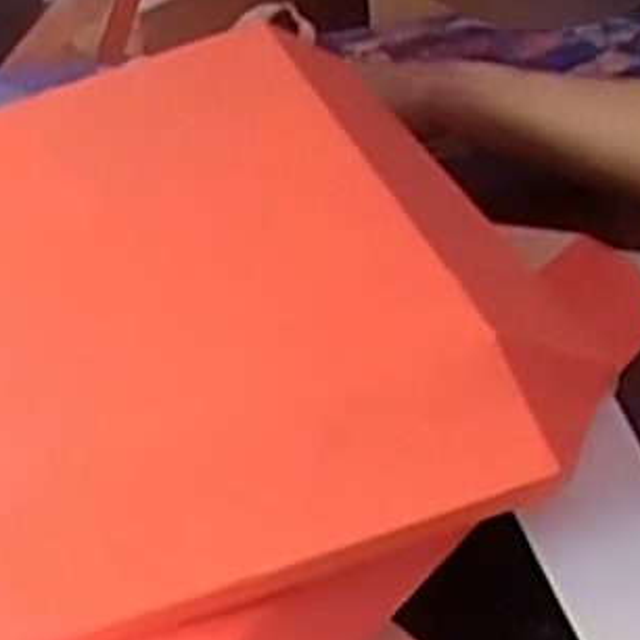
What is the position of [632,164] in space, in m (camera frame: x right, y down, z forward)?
(0.187, -0.093, 0.781)

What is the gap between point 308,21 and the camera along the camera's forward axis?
116.7cm

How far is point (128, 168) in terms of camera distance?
671 millimetres

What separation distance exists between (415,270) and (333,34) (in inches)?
29.42

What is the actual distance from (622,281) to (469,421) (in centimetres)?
21.9

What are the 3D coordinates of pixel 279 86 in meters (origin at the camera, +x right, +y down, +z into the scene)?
(-0.020, -0.116, 0.647)

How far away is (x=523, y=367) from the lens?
47.2 cm

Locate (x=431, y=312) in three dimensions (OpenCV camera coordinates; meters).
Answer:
(0.041, -0.003, 0.474)

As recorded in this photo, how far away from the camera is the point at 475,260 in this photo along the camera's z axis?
551mm

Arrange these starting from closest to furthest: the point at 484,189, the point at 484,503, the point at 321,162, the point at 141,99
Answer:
the point at 484,503, the point at 321,162, the point at 141,99, the point at 484,189

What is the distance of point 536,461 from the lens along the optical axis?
44.2cm

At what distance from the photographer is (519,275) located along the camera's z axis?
55.4cm

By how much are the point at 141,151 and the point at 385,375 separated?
0.803 ft

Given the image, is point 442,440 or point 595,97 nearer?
point 442,440

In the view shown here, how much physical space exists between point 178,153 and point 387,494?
0.799 ft

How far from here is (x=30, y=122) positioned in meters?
0.699

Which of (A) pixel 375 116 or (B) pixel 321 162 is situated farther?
(A) pixel 375 116

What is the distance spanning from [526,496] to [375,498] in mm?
65

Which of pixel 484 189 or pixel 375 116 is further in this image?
pixel 484 189

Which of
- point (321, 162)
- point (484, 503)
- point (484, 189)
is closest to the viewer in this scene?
point (484, 503)

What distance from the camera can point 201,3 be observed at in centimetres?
121.1

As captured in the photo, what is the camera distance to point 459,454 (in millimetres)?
462

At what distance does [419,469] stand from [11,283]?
1.009ft
